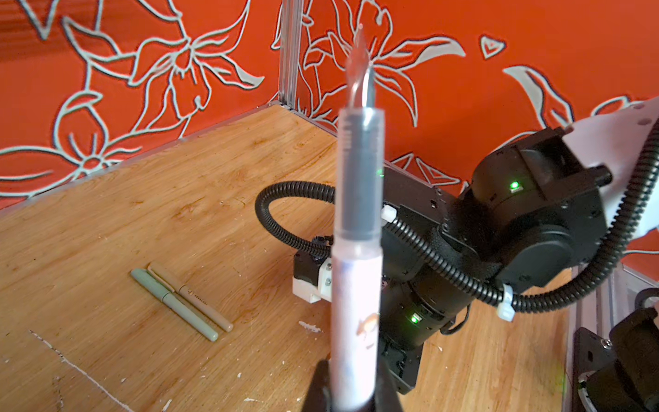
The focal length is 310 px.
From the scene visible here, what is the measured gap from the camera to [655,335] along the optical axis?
0.948ft

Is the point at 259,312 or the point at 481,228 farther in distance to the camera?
the point at 259,312

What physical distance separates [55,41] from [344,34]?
49.8 centimetres

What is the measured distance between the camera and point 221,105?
0.70 m

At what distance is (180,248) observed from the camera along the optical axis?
0.45 meters

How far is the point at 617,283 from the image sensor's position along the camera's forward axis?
0.53 metres

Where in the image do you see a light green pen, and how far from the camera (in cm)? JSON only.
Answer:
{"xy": [175, 304], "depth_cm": 38.2}

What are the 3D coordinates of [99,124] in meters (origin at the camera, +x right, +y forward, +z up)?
(-0.371, 0.522, 0.125)

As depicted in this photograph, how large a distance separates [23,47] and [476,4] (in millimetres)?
662

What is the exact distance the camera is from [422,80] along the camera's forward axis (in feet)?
2.06

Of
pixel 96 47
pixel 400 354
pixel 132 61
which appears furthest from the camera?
pixel 132 61

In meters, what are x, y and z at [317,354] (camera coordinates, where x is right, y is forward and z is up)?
(-0.012, 0.372, -0.162)

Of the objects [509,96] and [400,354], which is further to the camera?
[509,96]

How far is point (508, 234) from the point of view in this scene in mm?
185

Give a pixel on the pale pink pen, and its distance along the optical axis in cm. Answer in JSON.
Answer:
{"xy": [358, 286], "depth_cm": 7.0}

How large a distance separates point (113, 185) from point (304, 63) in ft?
1.63

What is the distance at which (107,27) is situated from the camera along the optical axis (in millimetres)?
469

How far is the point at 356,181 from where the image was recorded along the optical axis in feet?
0.22

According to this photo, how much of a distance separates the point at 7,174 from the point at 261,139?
0.38 m
